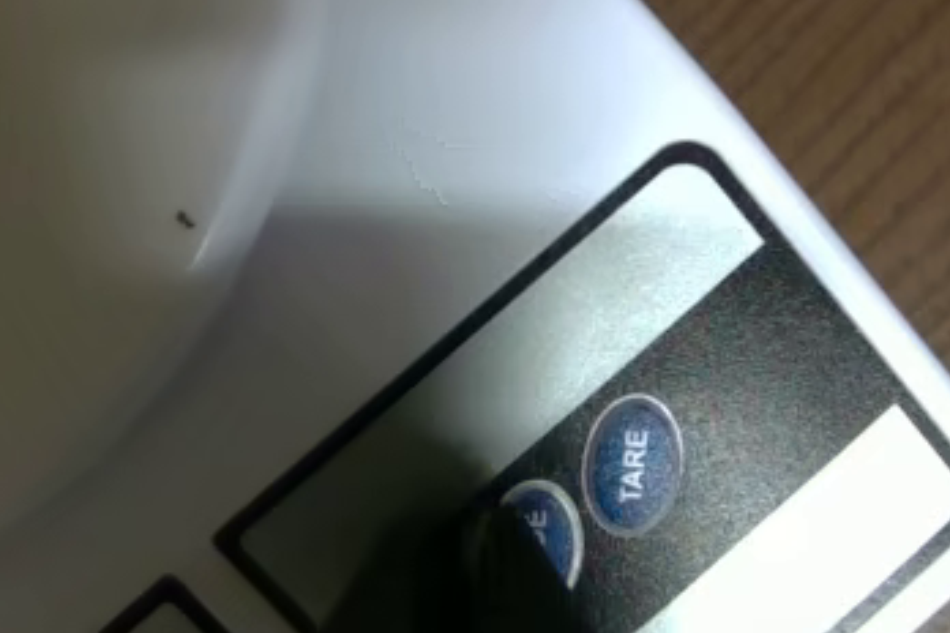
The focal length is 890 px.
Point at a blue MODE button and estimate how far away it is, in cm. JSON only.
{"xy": [631, 465], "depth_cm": 9.6}
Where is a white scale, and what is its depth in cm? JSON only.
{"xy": [288, 6], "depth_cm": 8.4}
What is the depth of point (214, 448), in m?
0.093
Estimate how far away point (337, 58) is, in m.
0.094
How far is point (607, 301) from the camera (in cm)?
9.5
